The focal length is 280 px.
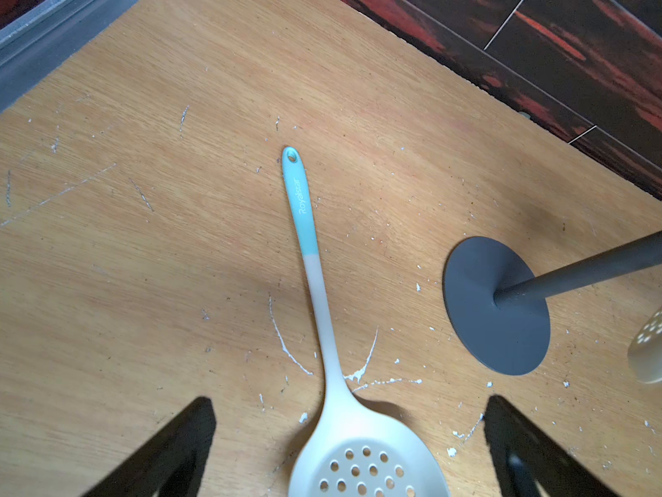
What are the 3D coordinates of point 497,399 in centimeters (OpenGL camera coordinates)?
(5.5, -4.7, -8.9)

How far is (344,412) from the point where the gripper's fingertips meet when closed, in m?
0.127

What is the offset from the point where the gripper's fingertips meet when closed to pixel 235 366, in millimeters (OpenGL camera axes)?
(-73, -28, -107)

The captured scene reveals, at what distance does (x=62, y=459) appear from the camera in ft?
0.533

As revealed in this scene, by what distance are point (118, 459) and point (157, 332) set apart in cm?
6.8

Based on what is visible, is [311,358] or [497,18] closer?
[311,358]

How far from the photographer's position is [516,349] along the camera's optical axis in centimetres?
27.5

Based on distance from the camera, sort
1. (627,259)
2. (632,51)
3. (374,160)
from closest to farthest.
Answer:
(627,259) → (374,160) → (632,51)

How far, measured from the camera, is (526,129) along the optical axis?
431mm

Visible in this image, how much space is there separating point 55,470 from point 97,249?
4.87 inches

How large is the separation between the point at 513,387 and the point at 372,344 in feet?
0.496

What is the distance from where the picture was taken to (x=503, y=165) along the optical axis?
381mm

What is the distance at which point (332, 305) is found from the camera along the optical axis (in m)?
0.240

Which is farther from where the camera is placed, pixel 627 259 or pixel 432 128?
pixel 432 128

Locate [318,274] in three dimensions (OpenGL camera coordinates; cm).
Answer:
(-1.0, -2.1, -23.4)

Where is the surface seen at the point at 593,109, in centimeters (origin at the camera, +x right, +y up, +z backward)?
(40.3, 19.9, -41.1)

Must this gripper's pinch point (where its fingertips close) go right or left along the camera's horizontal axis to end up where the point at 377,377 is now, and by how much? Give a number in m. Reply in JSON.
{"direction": "right", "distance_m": 0.034}

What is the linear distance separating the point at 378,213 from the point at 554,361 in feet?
0.784

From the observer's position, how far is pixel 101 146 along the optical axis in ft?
0.763

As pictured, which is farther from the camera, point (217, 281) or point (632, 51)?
point (632, 51)

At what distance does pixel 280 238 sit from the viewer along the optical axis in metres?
0.248

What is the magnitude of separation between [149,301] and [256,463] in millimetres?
127

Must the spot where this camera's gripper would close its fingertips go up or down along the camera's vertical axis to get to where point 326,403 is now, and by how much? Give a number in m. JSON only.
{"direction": "down", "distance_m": 0.056}

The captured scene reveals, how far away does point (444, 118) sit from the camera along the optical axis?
0.379 meters

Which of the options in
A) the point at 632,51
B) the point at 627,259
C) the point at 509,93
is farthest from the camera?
the point at 509,93

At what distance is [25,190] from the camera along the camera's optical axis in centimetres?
20.6

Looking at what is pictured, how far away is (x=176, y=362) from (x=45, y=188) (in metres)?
0.152
